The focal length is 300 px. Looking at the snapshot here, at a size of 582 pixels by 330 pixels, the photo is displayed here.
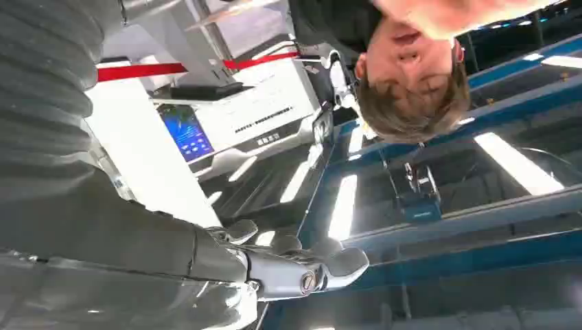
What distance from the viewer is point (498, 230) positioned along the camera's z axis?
221.3 cm

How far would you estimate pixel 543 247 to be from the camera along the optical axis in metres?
1.886

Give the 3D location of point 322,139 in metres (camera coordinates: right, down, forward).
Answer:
(0.509, -0.456, 4.832)

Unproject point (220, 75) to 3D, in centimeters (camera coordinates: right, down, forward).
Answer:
(-32.5, -41.9, 136.0)

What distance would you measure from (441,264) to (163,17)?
227.8 centimetres

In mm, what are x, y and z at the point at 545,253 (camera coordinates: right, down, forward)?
(1640, 554, 1894)

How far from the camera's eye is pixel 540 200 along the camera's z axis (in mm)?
2039

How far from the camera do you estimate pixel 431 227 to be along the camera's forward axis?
88.94 inches

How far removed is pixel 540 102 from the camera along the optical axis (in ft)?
10.913

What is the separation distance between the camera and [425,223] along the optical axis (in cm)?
225.8

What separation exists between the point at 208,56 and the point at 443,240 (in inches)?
83.36

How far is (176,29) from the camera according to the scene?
125.0cm

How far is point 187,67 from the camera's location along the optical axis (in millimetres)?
1305

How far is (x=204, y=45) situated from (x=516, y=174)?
2.582m

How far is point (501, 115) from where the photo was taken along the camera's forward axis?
3518mm
